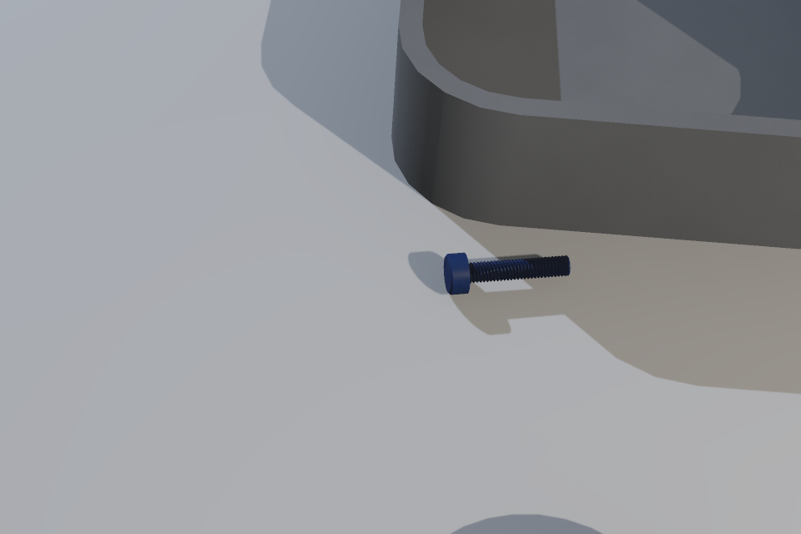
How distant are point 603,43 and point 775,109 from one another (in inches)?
2.41

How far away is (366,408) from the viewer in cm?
25.7

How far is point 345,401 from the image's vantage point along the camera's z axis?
258 millimetres

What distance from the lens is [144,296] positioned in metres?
0.275

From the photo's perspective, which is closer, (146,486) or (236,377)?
(146,486)

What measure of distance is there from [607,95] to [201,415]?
0.559 ft

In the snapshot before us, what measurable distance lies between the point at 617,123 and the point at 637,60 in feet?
0.296

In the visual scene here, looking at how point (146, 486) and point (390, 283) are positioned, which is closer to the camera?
point (146, 486)

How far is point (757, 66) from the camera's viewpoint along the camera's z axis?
1.138 ft

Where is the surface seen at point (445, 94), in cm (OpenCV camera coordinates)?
(1.2, -4.6, 26.9)

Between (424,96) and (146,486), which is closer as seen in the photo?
(146,486)

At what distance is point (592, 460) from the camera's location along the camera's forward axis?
251 millimetres

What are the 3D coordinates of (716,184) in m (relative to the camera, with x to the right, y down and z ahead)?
(0.087, -0.023, 0.280)

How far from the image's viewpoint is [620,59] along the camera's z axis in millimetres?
345

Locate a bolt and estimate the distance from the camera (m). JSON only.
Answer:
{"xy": [499, 270], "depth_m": 0.278}

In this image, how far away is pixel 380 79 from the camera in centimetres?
33.7

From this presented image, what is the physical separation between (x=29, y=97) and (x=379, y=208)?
12.0 cm

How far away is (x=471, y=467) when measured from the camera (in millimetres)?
248
